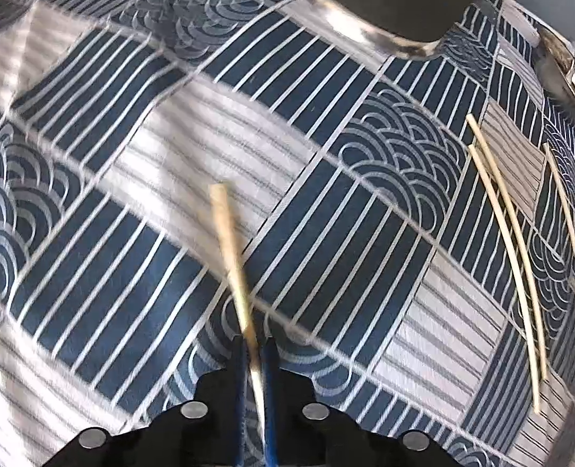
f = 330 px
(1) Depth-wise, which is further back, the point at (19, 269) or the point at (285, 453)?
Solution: The point at (19, 269).
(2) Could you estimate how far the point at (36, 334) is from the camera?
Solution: Roughly 10.6 centimeters.
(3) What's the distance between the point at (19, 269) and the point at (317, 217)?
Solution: Roughly 14.2 centimeters.
